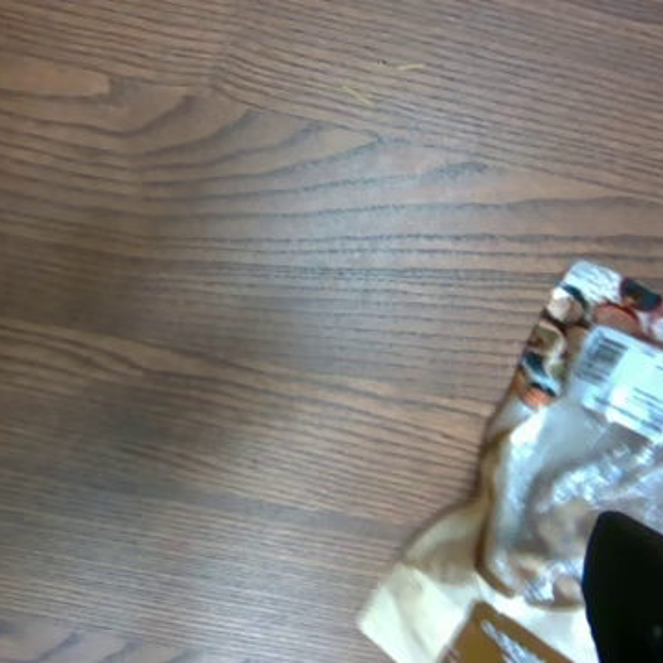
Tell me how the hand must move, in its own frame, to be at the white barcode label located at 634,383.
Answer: Shift 196mm to the right, 89mm down and 200mm forward.
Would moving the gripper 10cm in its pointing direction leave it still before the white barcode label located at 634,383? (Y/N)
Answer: Y
